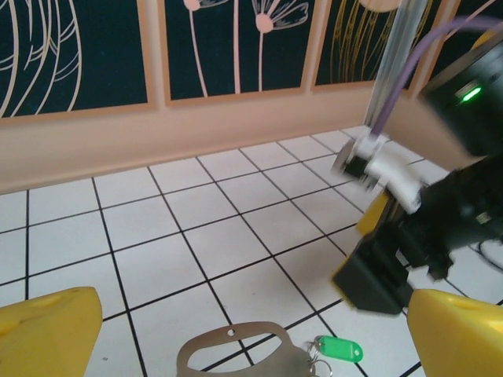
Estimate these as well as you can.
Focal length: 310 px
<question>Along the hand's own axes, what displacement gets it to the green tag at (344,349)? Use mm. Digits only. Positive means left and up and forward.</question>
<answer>(-101, -234, 156)</answer>
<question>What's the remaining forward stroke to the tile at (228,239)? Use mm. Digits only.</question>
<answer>314</answer>
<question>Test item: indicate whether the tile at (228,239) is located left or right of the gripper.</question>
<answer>left</answer>
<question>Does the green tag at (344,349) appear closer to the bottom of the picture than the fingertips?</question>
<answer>yes</answer>
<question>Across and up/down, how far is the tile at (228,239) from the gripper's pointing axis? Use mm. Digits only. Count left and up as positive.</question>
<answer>(36, -199)</answer>
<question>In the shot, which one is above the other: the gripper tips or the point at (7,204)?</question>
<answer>the point at (7,204)</answer>
